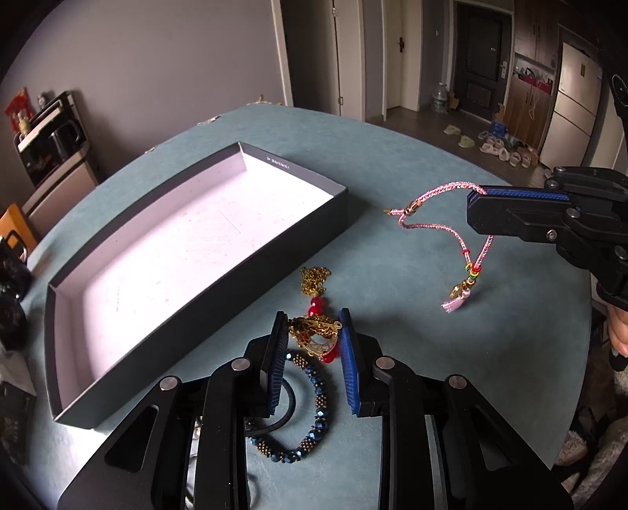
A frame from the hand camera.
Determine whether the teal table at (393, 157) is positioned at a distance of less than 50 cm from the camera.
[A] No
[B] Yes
B

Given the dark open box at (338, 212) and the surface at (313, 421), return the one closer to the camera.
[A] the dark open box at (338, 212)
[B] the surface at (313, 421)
B

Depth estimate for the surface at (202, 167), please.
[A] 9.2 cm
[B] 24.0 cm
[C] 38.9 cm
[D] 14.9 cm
B

